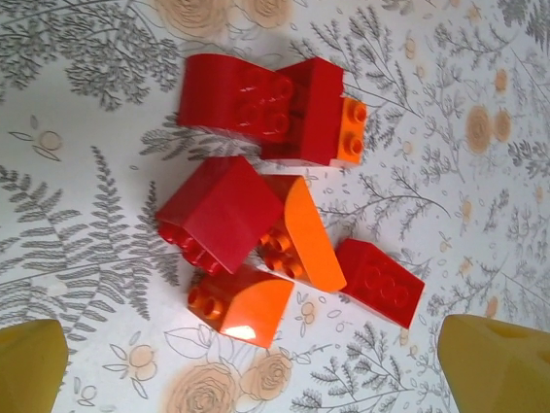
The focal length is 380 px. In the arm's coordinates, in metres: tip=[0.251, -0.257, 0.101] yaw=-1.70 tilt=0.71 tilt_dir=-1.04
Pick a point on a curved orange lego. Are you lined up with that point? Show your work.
Curved orange lego: at (296, 248)
Where the gripper would land if lowered straight down: (141, 268)
Error right in the image ≈ 0.062 m
Error up in the image ≈ 0.006 m
Image right, in the arm's axes = (cos(yaw), sin(yaw)) = (cos(-1.70), sin(-1.70)) = (-0.129, -0.992)
Image up, in the arm's axes = (-sin(yaw), cos(yaw)) = (0.992, -0.129)
Move = error right × image right + error up × image up = 0.062 × (-0.129, -0.992) + 0.006 × (0.992, -0.129) = (-0.002, -0.062) m
Target = tip + move = (0.251, -0.257) + (-0.002, -0.062) = (0.249, -0.319) m
Length of the move = √((-0.002)² + (-0.062)²) = 0.062 m
Lined up (within 0.02 m)? 0.062 ≥ 0.02, so no
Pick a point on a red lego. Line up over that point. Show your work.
Red lego: at (381, 283)
Where the gripper would land if lowered straight down: (141, 268)
Error right in the image ≈ 0.133 m
Error up in the image ≈ -0.024 m
Image right, in the arm's axes = (cos(yaw), sin(yaw)) = (cos(-1.70), sin(-1.70)) = (-0.129, -0.992)
Image up, in the arm's axes = (-sin(yaw), cos(yaw)) = (0.992, -0.129)
Move = error right × image right + error up × image up = 0.133 × (-0.129, -0.992) + (-0.024) × (0.992, -0.129) = (-0.041, -0.129) m
Target = tip + move = (0.251, -0.257) + (-0.041, -0.129) = (0.210, -0.386) m
Length of the move = √((-0.041)² + (-0.129)²) = 0.135 m
Already lined up (within 0.02 m)? 0.135 ≥ 0.02, so no
